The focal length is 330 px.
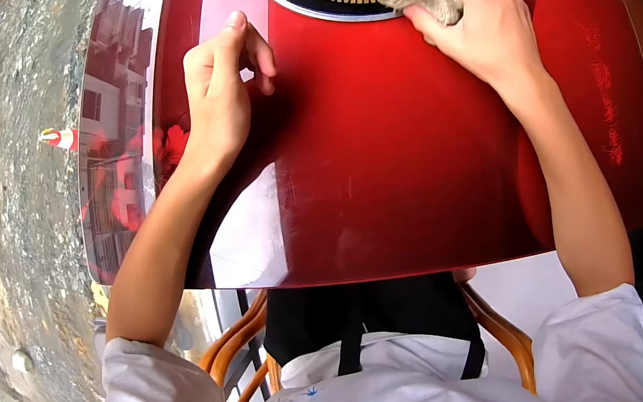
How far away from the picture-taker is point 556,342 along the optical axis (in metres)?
0.246

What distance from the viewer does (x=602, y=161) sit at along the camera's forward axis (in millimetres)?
276

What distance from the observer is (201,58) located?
0.219 meters

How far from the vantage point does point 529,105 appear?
9.01 inches

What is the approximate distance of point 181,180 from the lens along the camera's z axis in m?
0.262

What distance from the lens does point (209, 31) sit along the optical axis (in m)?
2.057

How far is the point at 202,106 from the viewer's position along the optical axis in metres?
0.232

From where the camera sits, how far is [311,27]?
356 millimetres

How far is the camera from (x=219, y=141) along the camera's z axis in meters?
0.245
